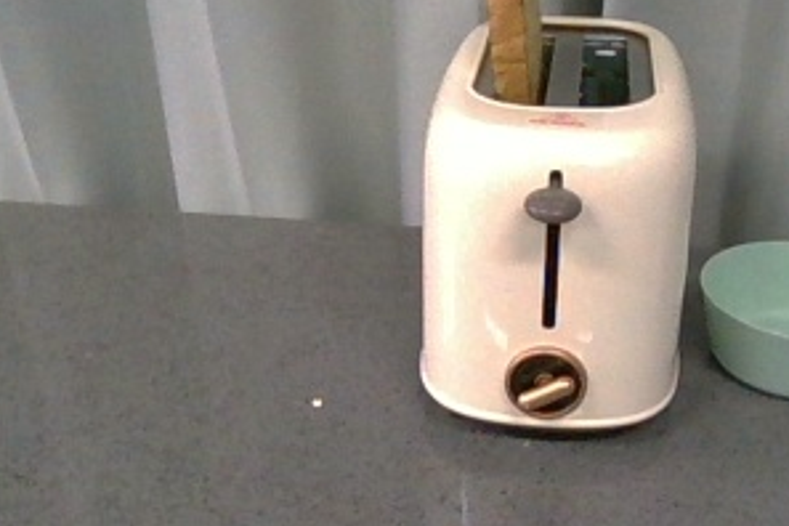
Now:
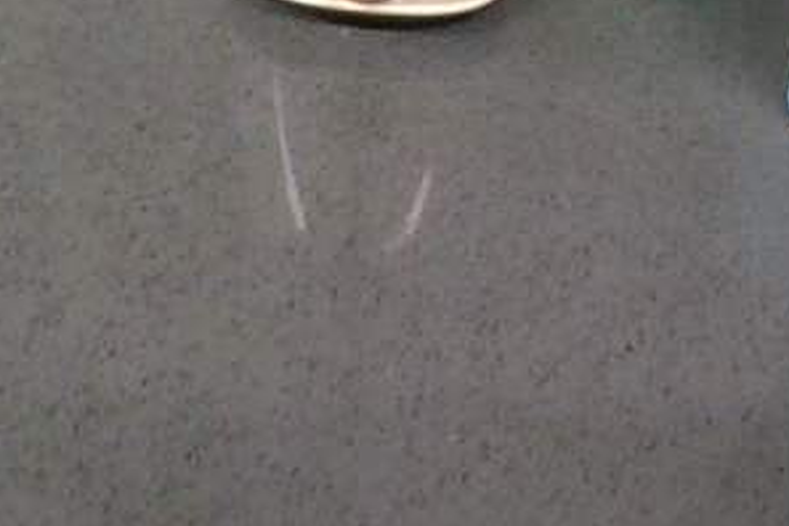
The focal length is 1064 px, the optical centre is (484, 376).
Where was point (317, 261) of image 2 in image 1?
out of view
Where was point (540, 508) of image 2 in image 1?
out of view
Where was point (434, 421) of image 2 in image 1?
out of view
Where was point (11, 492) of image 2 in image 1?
out of view
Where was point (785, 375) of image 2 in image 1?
out of view
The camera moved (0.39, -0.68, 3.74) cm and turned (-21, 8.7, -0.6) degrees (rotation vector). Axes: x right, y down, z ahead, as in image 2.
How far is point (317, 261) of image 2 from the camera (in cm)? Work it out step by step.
In image 1: out of view, so can't triangulate
Depth ≈ 38.7 cm
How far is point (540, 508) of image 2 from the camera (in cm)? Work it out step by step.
In image 1: out of view, so can't triangulate
Depth ≈ 33.3 cm
